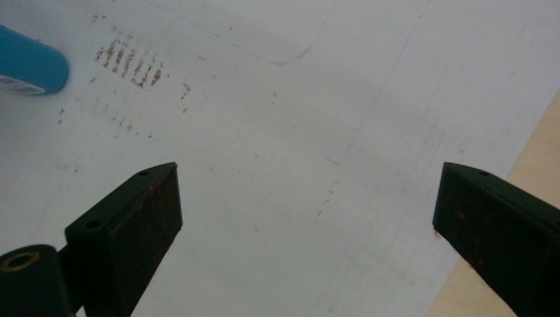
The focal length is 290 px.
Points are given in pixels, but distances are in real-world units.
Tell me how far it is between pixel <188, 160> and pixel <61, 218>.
As the crow flies, pixel <188, 160> to pixel <61, 218> is 16 centimetres.

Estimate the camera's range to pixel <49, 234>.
Pixel <49, 234> is at a depth of 31 centimetres.

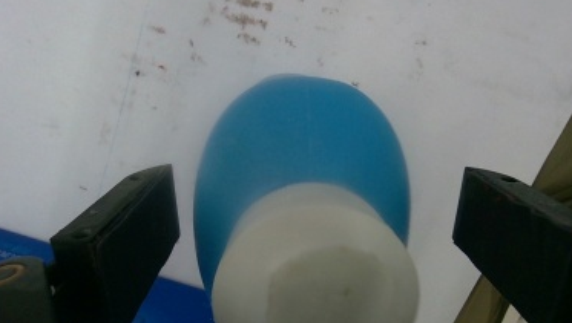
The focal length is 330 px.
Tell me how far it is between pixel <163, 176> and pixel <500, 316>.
As the crow flies, pixel <163, 176> to pixel <500, 316> is 41 centimetres.

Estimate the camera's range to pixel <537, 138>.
Pixel <537, 138> is at a depth of 23 centimetres.

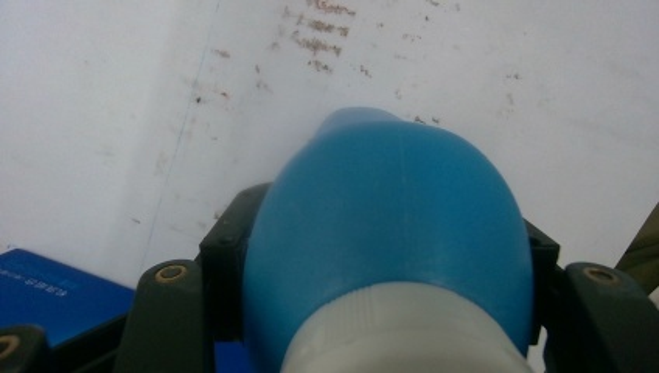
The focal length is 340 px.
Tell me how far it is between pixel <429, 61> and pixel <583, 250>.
As the crow flies, pixel <429, 61> to pixel <583, 250> is 16 centimetres.

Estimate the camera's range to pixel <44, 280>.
Pixel <44, 280> is at a depth of 21 centimetres.

